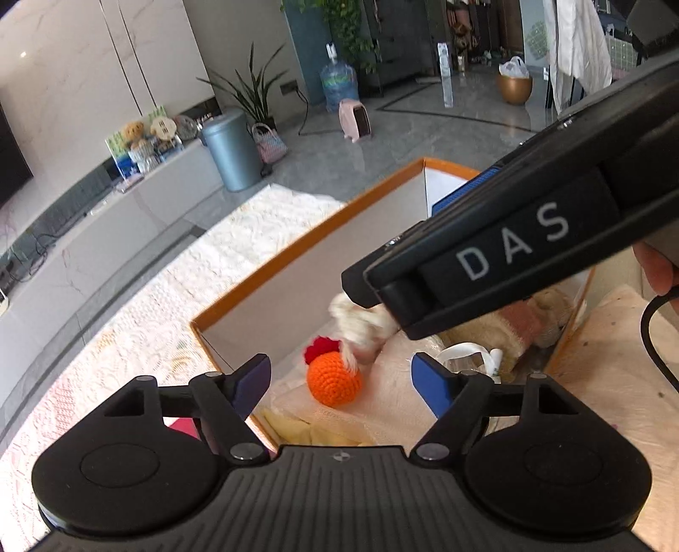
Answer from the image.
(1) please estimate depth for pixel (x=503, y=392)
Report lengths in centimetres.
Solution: 8.2 centimetres.
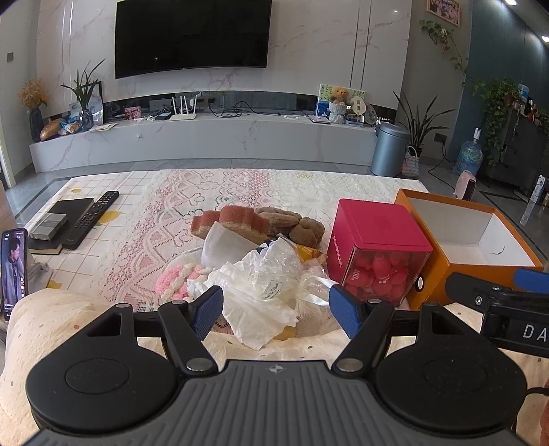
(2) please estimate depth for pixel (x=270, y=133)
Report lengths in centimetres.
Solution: 169.9 centimetres.
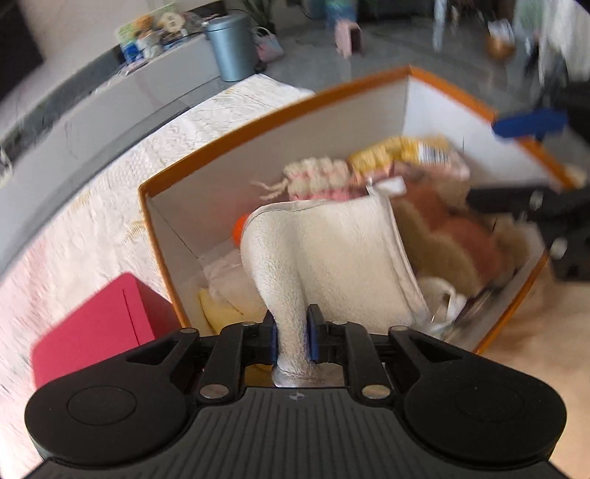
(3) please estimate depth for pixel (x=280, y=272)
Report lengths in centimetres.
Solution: 12.3 centimetres.
